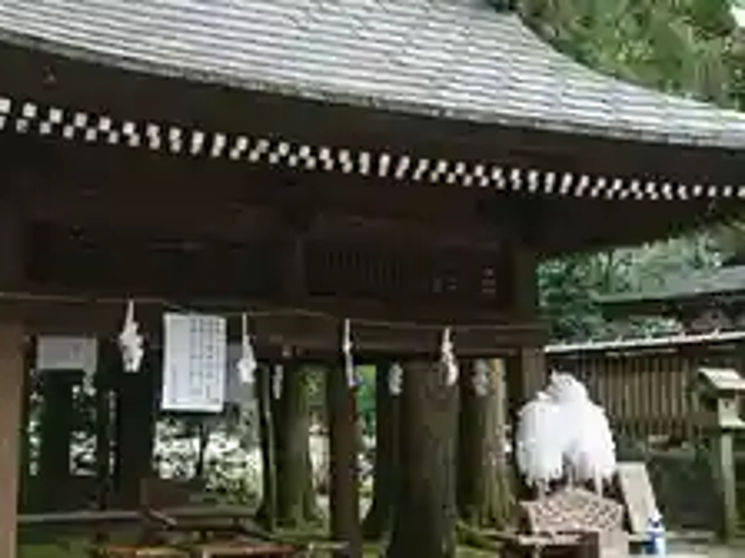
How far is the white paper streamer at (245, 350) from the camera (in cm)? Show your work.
Edge pixels: (245, 313), (245, 386)
Actual size ~ 33.5 cm
Size in pixels = 386 - 313 = 73 px
Focal length ~ 1260 px
Distance from the camera = focal length * actual size / size in pixels = 1260 * 33.5 / 73 = 578.2 cm
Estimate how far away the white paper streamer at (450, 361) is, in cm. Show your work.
Edge pixels: (443, 329), (454, 386)
Actual size ~ 29.3 cm
Size in pixels = sqrt((454 - 443)**2 + (386 - 329)**2) = 58 px
Distance from the camera = focal length * actual size / size in pixels = 1260 * 29.3 / 58 = 636.5 cm
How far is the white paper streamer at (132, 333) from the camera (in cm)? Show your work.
Edge pixels: (129, 301), (134, 373)
Actual size ~ 31.2 cm
Size in pixels = sqrt((134 - 129)**2 + (373 - 301)**2) = 72 px
Distance from the camera = focal length * actual size / size in pixels = 1260 * 31.2 / 72 = 546.0 cm
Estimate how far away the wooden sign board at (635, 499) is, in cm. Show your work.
Edge pixels: (627, 461), (647, 535)
Actual size ~ 35.9 cm
Size in pixels = sqrt((647 - 627)**2 + (535 - 461)**2) = 77 px
Distance from the camera = focal length * actual size / size in pixels = 1260 * 35.9 / 77 = 587.5 cm
